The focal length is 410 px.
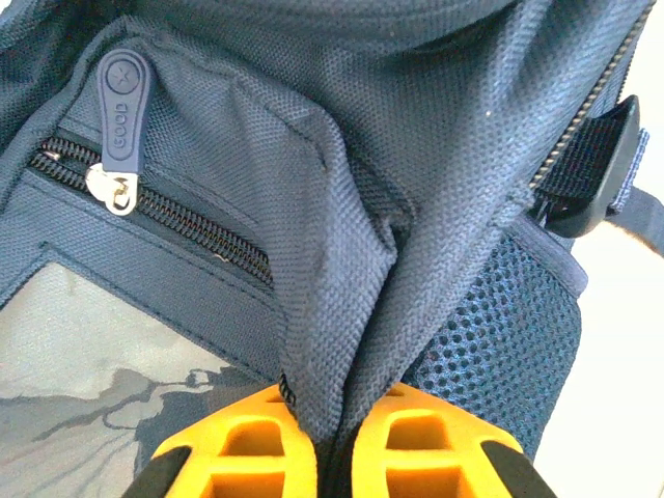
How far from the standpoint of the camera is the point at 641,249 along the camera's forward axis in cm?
23.4

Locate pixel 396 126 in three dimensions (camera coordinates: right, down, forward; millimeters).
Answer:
(14, -24, 80)

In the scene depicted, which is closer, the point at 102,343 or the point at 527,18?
the point at 527,18

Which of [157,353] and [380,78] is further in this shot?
[157,353]

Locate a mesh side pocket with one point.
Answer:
[488, 342]

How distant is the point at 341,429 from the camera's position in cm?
7.0

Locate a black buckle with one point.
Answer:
[619, 166]

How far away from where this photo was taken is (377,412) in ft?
0.237

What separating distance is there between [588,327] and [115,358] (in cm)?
23.4

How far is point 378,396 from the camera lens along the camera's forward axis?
71 millimetres

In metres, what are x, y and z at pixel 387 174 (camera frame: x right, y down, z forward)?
(0.012, -0.014, 0.081)

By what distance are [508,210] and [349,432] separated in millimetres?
47

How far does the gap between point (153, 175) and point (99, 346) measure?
0.060 meters

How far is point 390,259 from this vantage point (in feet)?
0.234

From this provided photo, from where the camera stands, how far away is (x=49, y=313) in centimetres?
13.3

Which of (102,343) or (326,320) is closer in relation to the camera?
(326,320)

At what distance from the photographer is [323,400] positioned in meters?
0.068

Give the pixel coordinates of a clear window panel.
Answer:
[83,353]

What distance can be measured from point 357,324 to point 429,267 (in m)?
0.015

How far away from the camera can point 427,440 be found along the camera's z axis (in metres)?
0.071
